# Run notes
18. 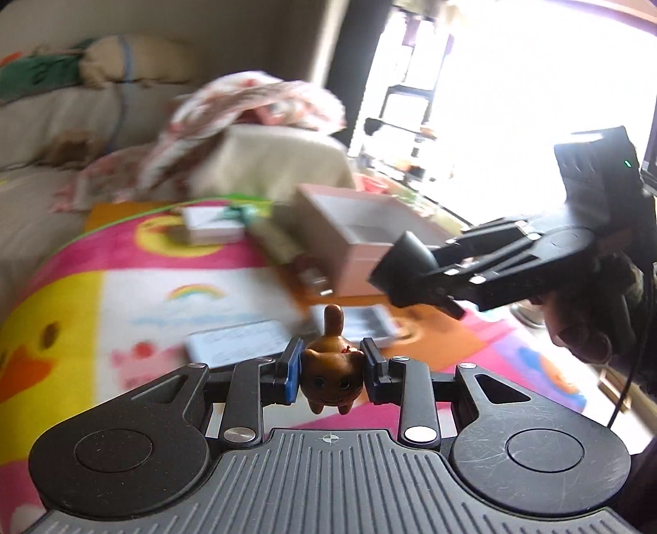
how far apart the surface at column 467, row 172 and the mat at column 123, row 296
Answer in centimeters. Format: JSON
{"result_cm": 274.1}
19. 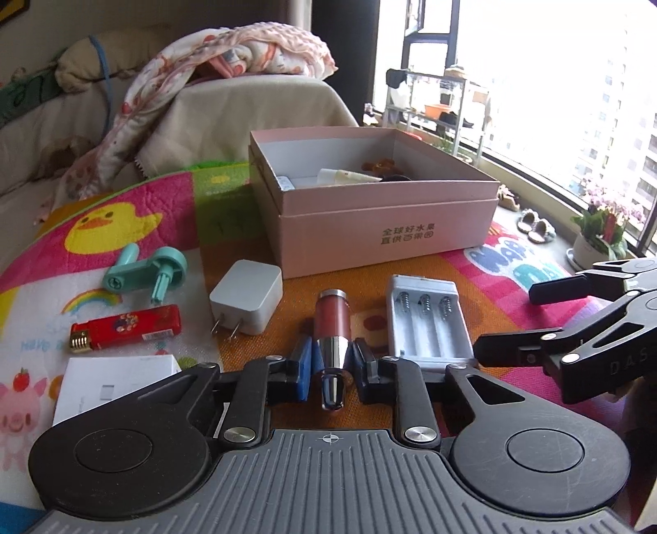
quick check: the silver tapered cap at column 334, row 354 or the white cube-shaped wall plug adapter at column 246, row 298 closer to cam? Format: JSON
{"result": "silver tapered cap"}
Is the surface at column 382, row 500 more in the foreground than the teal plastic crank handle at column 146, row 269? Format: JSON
{"result": true}
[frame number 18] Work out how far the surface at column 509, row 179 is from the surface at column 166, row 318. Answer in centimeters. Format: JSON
{"result_cm": 262.2}
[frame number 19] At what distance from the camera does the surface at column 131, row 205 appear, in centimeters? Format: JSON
{"result_cm": 31.1}
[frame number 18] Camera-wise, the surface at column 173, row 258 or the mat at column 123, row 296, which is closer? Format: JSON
{"result": "mat at column 123, row 296"}
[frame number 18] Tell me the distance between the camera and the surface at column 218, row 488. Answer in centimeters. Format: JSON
{"result_cm": 4.3}
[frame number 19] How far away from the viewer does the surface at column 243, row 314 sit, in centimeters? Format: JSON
{"result_cm": 16.7}
